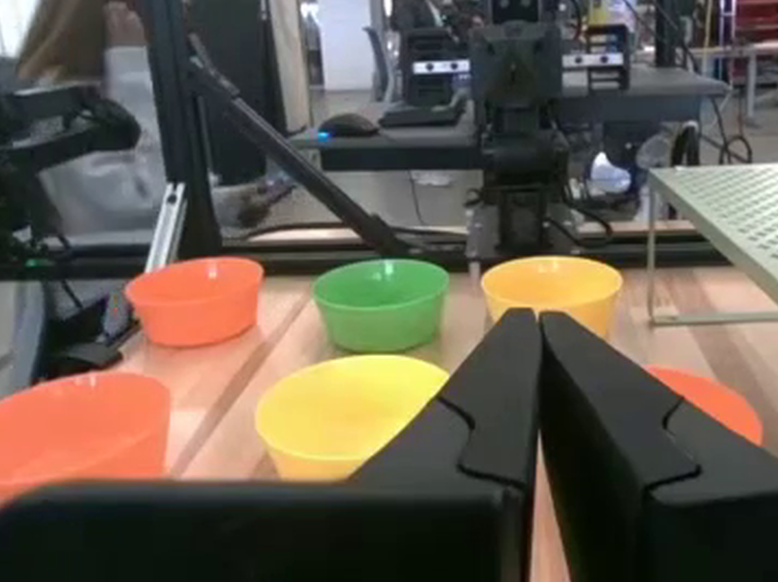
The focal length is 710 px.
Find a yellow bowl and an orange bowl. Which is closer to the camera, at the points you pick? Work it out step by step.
Yellow bowl: pixel (338, 408), depth ~ 44.9 cm
Orange bowl: pixel (192, 321), depth ~ 59.6 cm
Depths: 44.9 < 59.6
Closer to the camera: yellow bowl
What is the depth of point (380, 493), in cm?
3.6
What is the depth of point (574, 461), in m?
0.082
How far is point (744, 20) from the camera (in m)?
4.369
